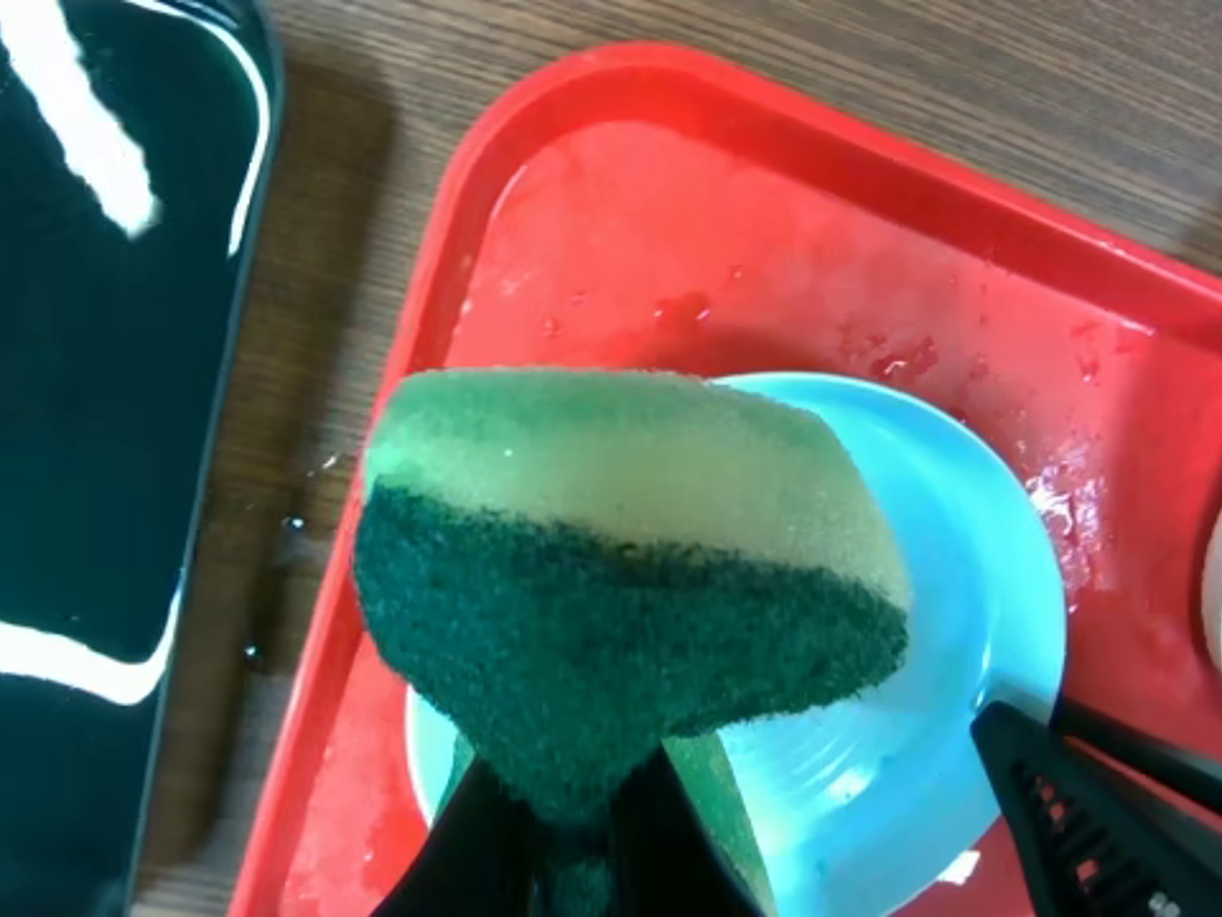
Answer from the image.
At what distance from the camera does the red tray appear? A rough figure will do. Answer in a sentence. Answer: Its depth is about 0.20 m.
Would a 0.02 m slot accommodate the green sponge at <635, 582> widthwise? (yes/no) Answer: no
